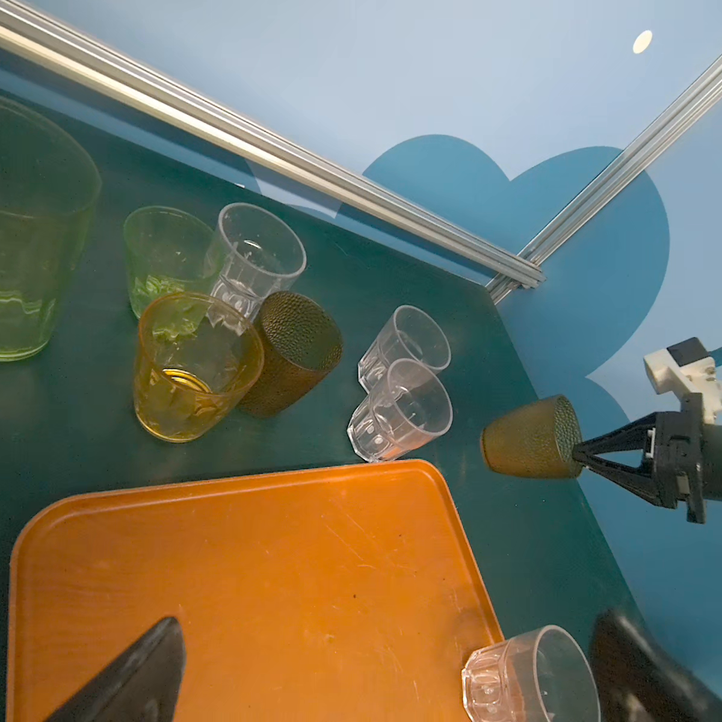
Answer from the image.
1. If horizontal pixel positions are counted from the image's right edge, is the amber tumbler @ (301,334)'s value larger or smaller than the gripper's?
larger
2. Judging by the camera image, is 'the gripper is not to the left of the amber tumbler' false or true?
true
